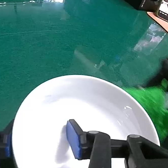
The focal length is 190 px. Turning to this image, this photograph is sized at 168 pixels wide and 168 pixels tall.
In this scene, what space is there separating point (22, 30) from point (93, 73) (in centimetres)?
12.3

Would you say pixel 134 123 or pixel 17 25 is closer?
pixel 134 123

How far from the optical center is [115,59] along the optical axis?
0.939ft

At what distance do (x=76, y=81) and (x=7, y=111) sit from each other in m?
0.073

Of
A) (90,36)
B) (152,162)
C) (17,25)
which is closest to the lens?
(152,162)

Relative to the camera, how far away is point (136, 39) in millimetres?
357

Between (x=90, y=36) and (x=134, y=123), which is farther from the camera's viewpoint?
(x=90, y=36)

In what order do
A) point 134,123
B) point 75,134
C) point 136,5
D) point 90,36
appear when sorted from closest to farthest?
1. point 75,134
2. point 134,123
3. point 90,36
4. point 136,5

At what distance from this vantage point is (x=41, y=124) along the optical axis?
14.1cm

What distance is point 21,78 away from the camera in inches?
7.85

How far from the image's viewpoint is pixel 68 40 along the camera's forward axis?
0.276 metres

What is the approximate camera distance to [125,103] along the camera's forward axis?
16.7 centimetres

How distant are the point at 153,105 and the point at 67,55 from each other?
13.4 cm

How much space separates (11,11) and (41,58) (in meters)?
0.125

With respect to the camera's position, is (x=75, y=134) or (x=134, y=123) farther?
(x=134, y=123)

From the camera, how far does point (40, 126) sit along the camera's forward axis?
0.140 meters

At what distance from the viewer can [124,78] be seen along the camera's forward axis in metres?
0.263

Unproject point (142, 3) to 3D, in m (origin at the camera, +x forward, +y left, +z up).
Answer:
(0.476, -0.173, 0.220)

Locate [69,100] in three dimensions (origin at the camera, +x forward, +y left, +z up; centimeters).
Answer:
(16.3, 1.3, -1.4)

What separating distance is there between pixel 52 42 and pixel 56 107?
0.439 feet

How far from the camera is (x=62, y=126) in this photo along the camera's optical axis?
0.151 m

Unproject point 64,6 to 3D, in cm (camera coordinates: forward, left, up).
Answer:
(35.5, 3.5, 15.7)

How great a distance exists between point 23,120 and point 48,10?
26.1cm
